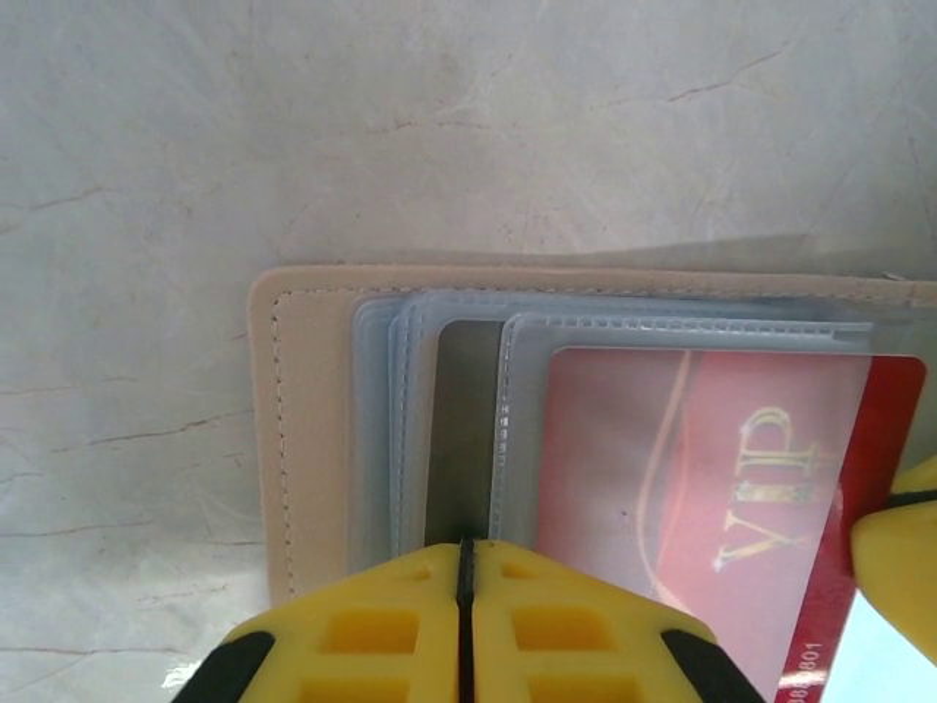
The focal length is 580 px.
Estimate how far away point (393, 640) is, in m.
0.069
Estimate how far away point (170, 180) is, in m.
0.073
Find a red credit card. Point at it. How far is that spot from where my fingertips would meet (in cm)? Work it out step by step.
Where the fingertips would meet: at (465, 571), depth ≈ 9.3 cm
Red credit card: at (710, 476), depth ≈ 8.8 cm
Forward = object depth - fingertip depth = 8.8 - 9.3 = -0.5 cm
Right of the fingertips ≈ 3.8 cm
Down from the fingertips ≈ -1.6 cm
Distance = √(forward² + right² + down²) = √((-0.5)² + 3.8² + (-1.6)²) = 4.2 cm
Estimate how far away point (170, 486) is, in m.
0.088
